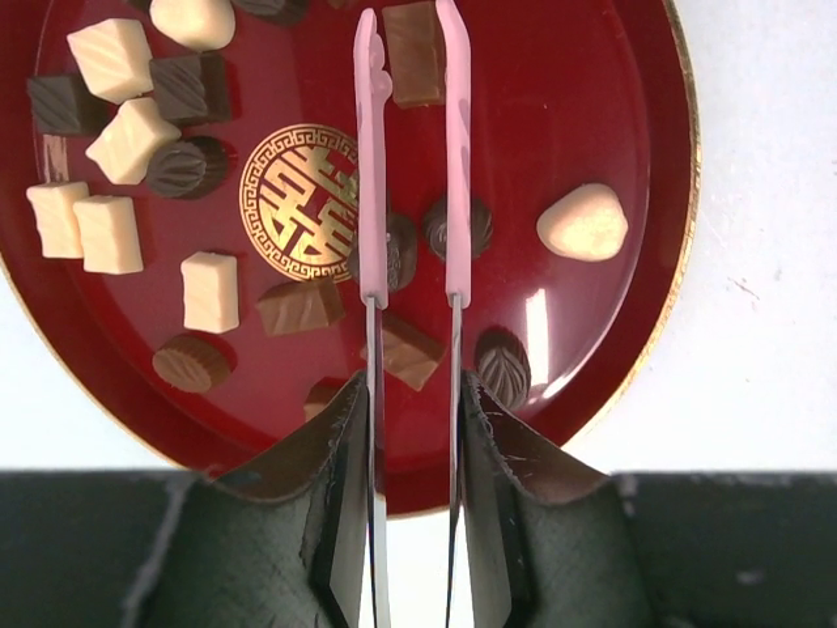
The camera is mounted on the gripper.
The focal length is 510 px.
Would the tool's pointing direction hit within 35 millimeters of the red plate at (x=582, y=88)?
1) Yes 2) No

2

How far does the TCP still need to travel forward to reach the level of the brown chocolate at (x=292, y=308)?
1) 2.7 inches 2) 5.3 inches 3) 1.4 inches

1

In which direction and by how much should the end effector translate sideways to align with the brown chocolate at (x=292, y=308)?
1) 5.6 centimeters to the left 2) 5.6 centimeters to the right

1

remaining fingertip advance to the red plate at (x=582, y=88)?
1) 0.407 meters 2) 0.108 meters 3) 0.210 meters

2

